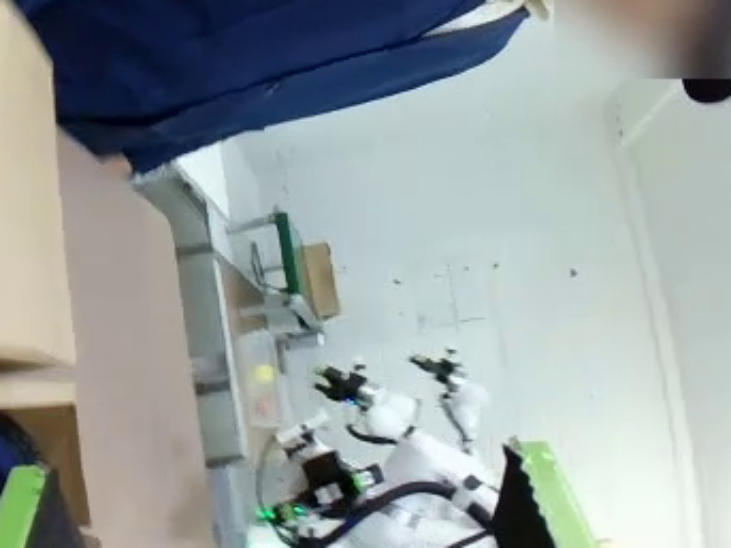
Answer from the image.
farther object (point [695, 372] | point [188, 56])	Point [695, 372].
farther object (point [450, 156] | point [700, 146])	Point [450, 156].
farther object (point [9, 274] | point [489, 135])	Point [489, 135].
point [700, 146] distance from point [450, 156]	1.30 metres.
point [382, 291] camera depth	3.74 metres.
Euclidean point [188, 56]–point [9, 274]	0.38 metres.
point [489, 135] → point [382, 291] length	0.98 metres.
